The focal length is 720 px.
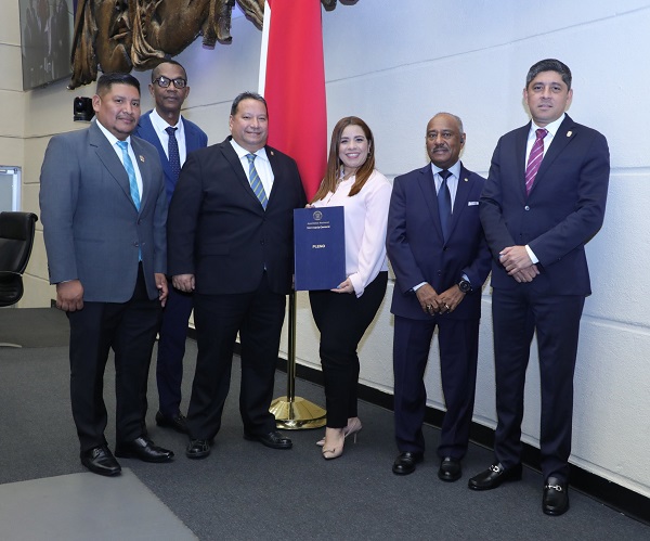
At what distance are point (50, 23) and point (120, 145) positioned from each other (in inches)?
208

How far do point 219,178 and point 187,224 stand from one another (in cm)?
22

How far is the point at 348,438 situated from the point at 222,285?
37.7 inches

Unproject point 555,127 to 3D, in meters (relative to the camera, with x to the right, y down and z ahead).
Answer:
(0.81, -0.50, 2.55)

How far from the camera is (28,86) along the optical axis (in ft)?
25.9

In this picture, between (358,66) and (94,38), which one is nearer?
(358,66)

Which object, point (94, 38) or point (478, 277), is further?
point (94, 38)

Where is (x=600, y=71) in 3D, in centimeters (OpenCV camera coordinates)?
(103, -74, 270)

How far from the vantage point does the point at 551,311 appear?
2.51 metres

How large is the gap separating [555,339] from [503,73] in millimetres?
1261

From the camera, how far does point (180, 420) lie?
3.38 meters

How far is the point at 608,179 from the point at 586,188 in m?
0.10

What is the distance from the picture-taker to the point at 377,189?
2910 millimetres

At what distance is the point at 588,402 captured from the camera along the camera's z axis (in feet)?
9.11

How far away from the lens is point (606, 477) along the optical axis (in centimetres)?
268

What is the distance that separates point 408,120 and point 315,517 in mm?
2052

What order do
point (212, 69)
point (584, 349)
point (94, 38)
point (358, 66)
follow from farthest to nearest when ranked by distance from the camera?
point (94, 38), point (212, 69), point (358, 66), point (584, 349)

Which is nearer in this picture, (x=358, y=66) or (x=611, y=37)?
(x=611, y=37)

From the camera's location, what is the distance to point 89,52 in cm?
652

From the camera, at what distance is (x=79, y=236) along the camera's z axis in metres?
2.64

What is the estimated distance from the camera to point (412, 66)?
3.62m

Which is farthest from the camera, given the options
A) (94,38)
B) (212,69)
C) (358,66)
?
(94,38)

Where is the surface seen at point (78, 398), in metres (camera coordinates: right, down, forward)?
(-0.94, 0.49, 2.76)
